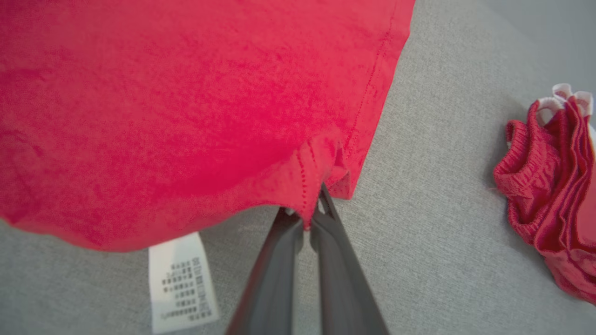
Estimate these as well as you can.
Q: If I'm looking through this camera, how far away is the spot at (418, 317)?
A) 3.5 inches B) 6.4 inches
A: B
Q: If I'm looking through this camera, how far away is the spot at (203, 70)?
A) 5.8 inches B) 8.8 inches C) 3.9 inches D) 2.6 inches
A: A
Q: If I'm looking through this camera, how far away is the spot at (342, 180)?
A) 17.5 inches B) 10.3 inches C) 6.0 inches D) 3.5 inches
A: C
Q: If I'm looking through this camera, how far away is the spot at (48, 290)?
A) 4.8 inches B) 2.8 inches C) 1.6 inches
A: A
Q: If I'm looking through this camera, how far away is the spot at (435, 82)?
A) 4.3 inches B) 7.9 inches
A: B
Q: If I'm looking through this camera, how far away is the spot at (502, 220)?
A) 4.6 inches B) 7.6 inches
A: B
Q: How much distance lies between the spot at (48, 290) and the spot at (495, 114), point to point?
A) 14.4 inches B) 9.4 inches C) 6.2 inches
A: A
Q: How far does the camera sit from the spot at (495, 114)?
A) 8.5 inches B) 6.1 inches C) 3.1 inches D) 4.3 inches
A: A
